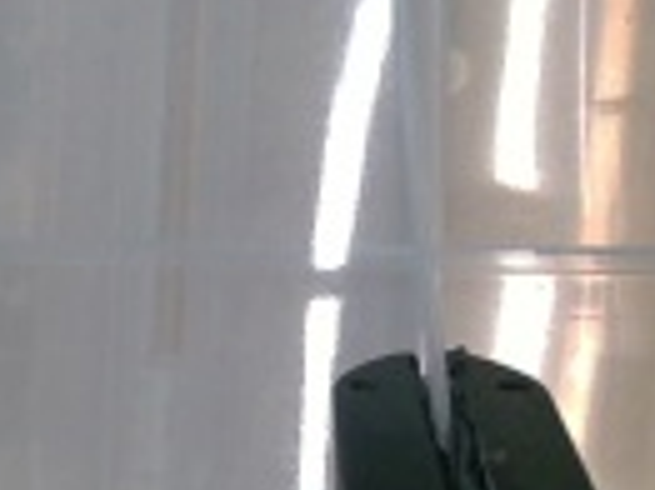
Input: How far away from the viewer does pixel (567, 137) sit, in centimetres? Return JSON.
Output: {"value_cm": 29.7}
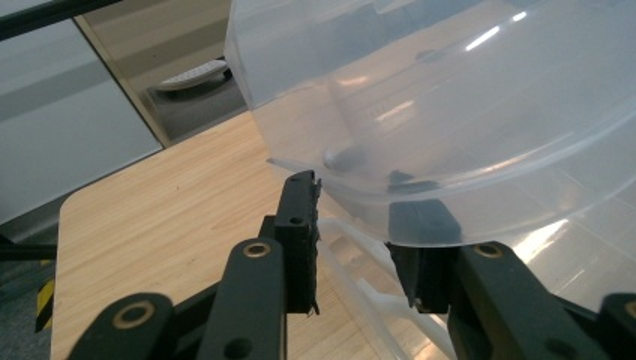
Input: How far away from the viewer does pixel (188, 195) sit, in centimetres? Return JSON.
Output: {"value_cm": 38.1}
